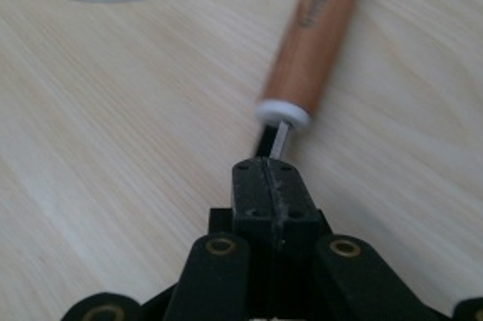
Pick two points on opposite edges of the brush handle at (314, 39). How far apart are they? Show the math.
True span ≈ 2.0 cm
Endpoints: (288, 29), (337, 48)
Span in the image = √((337 - 288)² + (48 - 29)²) = 53 px
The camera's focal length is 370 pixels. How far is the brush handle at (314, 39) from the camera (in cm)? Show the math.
Distance from the camera = focal length × true span / span in the image = 370 × 2.0 / 53 = 14.0 cm
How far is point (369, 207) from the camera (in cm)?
13.0
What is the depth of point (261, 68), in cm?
15.2
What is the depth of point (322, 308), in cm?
6.6
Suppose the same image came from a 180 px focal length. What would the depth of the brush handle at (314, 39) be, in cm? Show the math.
Distance from the camera = focal length × true span / span in the image = 180 × 2.0 / 53 = 6.8 cm
